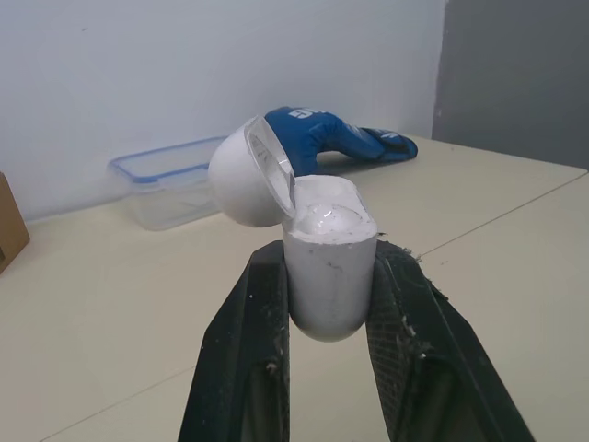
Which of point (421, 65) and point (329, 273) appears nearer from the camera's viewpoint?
point (329, 273)

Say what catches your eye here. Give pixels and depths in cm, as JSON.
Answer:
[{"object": "white earbud case", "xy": [329, 269], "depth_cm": 7.3}]

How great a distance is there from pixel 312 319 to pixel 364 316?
1.2cm

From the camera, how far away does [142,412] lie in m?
0.226

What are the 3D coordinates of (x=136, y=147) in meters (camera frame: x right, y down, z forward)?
(-0.247, -0.113, 0.559)

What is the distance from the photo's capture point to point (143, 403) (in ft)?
0.758

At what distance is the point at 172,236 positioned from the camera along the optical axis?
45.2 centimetres

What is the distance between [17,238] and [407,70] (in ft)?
2.587

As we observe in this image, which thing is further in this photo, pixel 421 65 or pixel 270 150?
pixel 421 65

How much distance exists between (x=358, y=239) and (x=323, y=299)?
0.015 metres

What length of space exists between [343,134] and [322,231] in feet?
1.716

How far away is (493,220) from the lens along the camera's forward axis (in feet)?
1.417

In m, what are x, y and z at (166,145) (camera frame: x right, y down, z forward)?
(-0.209, -0.120, 0.581)

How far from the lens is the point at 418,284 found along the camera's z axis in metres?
0.071

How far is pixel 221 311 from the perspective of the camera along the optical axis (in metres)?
0.067

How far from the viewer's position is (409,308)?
0.214 feet

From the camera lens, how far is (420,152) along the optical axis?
72.4 cm

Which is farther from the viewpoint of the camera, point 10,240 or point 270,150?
point 10,240
